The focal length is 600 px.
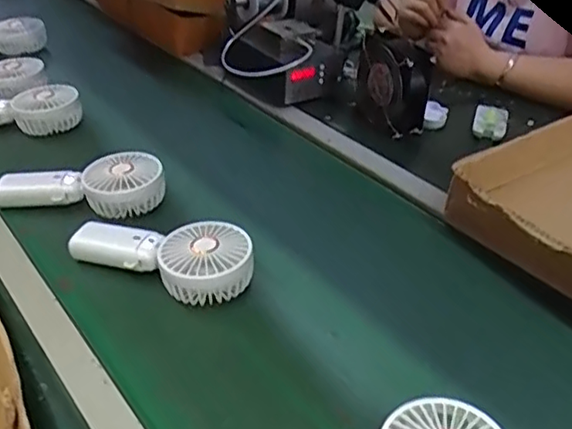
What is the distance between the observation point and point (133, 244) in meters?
0.582

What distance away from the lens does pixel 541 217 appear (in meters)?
0.650

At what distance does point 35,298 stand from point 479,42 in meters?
0.785

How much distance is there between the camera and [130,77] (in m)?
1.033

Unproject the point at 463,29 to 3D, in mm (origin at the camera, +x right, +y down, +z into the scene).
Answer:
(287, -299, 979)

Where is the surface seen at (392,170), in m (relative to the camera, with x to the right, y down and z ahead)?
(0.139, -0.057, 0.787)

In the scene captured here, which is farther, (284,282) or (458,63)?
(458,63)

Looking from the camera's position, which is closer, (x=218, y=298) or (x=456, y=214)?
(x=218, y=298)

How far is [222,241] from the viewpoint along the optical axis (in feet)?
1.872

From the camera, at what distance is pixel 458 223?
672 millimetres

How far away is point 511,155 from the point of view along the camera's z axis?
734 millimetres

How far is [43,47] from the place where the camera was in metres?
1.097

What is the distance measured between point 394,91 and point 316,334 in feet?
1.340

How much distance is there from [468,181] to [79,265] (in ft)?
1.355

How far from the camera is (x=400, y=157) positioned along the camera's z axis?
886 millimetres

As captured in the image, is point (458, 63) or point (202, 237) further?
point (458, 63)

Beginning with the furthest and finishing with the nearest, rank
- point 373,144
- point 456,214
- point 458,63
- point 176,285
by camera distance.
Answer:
point 458,63 → point 373,144 → point 456,214 → point 176,285

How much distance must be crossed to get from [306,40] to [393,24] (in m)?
0.166

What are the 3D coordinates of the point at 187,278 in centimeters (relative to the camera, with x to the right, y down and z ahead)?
(-8.8, 5.7, 54.2)

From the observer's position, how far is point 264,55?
0.933 metres

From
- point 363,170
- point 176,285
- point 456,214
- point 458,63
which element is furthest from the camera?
point 458,63

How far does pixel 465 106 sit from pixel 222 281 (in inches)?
20.74

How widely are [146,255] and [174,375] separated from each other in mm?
117
